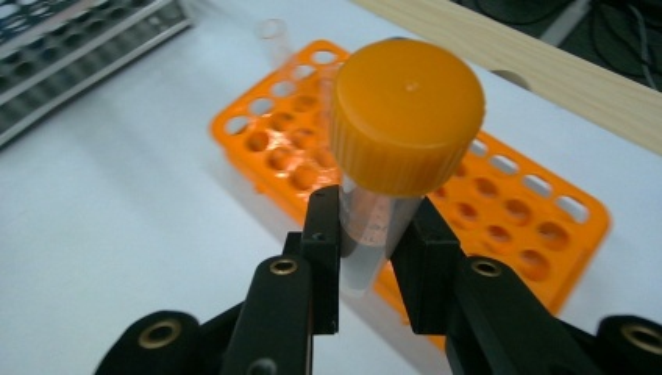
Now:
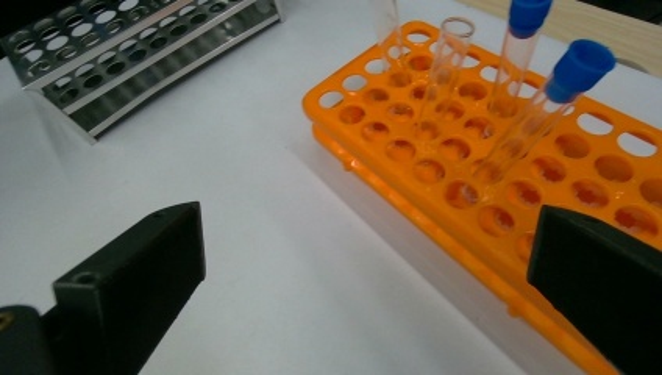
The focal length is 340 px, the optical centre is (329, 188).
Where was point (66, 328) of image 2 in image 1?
on the gripper
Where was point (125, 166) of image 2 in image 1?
[22, 194]
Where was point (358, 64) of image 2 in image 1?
[262, 87]
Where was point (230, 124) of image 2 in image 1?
[140, 143]
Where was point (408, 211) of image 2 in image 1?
hidden
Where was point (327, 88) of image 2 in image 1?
[233, 112]
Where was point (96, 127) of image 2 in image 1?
out of view
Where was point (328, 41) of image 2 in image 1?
[242, 50]
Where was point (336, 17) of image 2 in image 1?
[250, 24]
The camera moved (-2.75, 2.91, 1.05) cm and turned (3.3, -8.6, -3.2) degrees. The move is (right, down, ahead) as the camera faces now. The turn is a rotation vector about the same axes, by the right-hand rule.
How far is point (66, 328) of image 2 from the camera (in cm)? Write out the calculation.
Match in image 1: it moves with the camera, so can't triangulate
Depth ≈ 5.7 cm
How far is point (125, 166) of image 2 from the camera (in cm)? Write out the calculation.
Match in image 1: (22, 194)
Lens distortion: small
Corrected for the turn = (22, 194) rotated by (-3.3, 8.6, 3.2) degrees = (103, 198)
Disparity in y = 198 - 166 = 32 px
Pixels from centre = 198 - 188 = 10 px
Depth = (focal length · move down - pixels from centre · move ahead) / disparity = (340 · 2.91 - 10 · 1.05) / 32 = (989.4 - 10.5) / 32 = 978.9 / 32 = 30.6 cm
